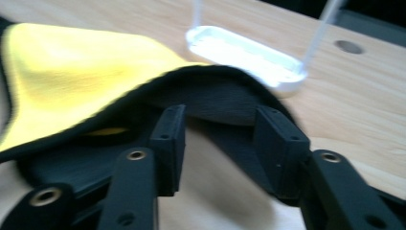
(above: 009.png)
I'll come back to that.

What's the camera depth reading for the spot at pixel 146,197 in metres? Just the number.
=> 0.052
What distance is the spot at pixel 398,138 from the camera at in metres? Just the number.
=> 0.229
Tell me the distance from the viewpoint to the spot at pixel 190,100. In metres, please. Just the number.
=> 0.171
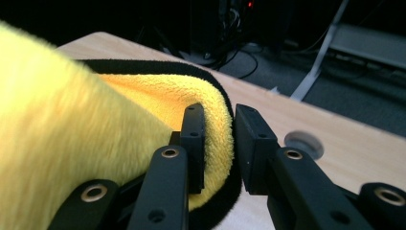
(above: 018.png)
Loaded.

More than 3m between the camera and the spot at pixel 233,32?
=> nope
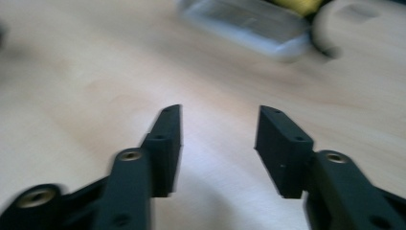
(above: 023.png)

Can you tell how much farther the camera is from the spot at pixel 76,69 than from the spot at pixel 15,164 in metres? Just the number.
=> 0.064
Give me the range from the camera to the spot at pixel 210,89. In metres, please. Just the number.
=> 0.198
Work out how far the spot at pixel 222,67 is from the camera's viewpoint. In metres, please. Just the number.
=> 0.221
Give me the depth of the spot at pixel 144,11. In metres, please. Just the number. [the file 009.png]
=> 0.390
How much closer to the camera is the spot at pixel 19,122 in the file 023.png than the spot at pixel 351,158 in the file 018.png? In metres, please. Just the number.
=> 0.102
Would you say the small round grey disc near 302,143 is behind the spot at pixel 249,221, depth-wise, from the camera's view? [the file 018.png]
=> yep
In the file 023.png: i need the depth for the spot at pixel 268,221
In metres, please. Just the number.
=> 0.127
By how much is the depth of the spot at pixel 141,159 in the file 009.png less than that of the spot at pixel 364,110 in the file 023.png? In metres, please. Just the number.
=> 0.135
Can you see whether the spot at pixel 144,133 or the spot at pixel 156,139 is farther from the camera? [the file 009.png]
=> spot at pixel 144,133
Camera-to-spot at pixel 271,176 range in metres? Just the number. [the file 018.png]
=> 0.071
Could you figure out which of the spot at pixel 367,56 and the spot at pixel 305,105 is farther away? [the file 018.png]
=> spot at pixel 367,56
